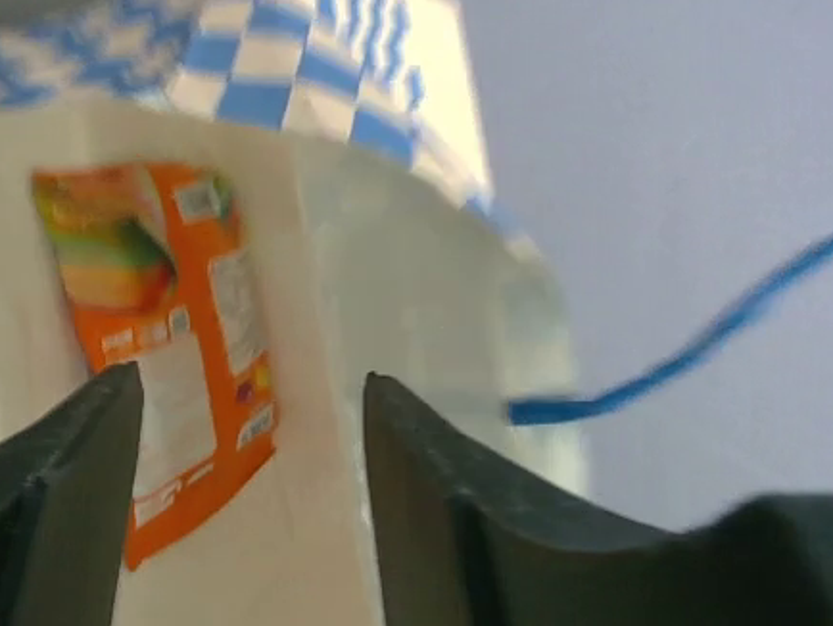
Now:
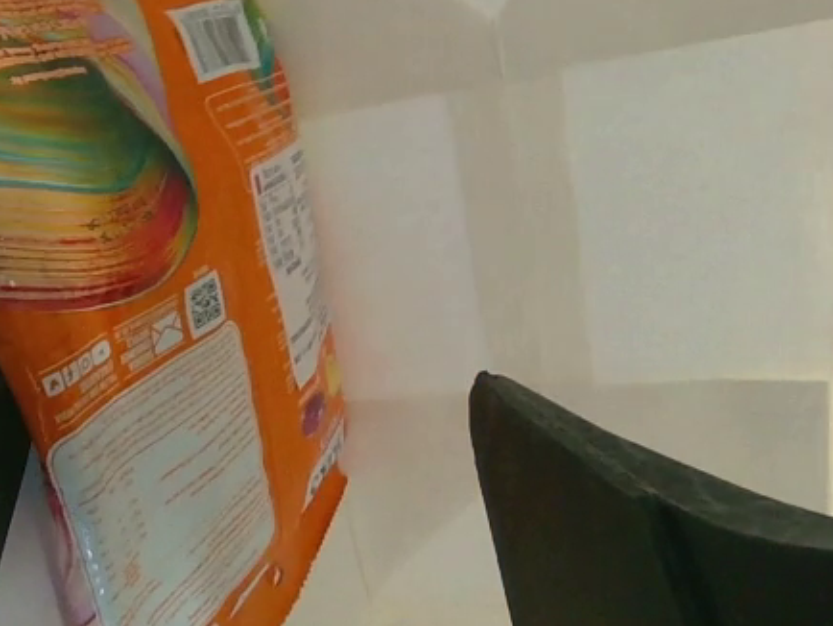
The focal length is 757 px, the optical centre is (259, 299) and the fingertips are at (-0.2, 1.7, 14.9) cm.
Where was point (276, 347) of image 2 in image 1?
[220, 350]
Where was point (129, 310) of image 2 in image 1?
[141, 319]
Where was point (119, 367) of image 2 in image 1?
[136, 343]
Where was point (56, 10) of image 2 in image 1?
[120, 192]
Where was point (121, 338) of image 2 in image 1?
[137, 330]
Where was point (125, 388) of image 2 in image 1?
[139, 353]
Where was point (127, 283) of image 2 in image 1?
[140, 307]
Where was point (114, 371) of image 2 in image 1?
[133, 344]
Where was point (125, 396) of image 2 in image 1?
[139, 356]
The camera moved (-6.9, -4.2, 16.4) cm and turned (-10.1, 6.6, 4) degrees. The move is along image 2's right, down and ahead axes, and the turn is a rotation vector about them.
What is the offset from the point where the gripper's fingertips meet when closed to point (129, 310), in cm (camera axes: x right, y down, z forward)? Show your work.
Same point in image 1: (141, 319)
Lens distortion: small
With the camera's turn undone = (141, 319) rotated by (10.1, -6.6, -4) degrees = (45, 195)
Disparity in y = 195 - 310 = -115 px
Pixels from centre = 195 - 299 = -104 px
Depth = (focal length · move down - pixels from centre · move ahead) / disparity = (757 · (-4.2) - (-104) · 16.4) / (-115) = (-3179.4 - (-1705.6)) / (-115) = -1473.8 / (-115) = 12.8 cm
Right of the camera = (x - centre x) · depth / focal length = (129 - 259) · 12.8 / 757 = -2.2 cm
Down from the camera = (y - centre y) · depth / focal length = (310 - 299) · 12.8 / 757 = 0.2 cm
Offset = (right, down, depth) - fingertips = (-2.2, 0.2, 12.8) - (-0.2, 1.7, 14.9) = (-2.0, -1.5, -2.1) cm
If I closed now, would that point be between the fingertips? no
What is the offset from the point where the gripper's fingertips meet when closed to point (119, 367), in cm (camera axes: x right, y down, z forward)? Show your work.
Same point in image 1: (136, 343)
Lens distortion: small
With the camera's turn undone = (136, 343) rotated by (10.1, -6.6, -4) degrees = (42, 220)
Disparity in y = 220 - 367 = -147 px
Pixels from centre = 220 - 299 = -79 px
Depth = (focal length · move down - pixels from centre · move ahead) / disparity = (757 · (-4.2) - (-79) · 16.4) / (-147) = (-3179.4 - (-1295.6)) / (-147) = -1883.8 / (-147) = 12.8 cm
Right of the camera = (x - centre x) · depth / focal length = (119 - 259) · 12.8 / 757 = -2.4 cm
Down from the camera = (y - centre y) · depth / focal length = (367 - 299) · 12.8 / 757 = 1.1 cm
Offset = (right, down, depth) - fingertips = (-2.4, 1.1, 12.8) - (-0.2, 1.7, 14.9) = (-2.2, -0.6, -2.1) cm
If I closed now, would that point be between the fingertips? no
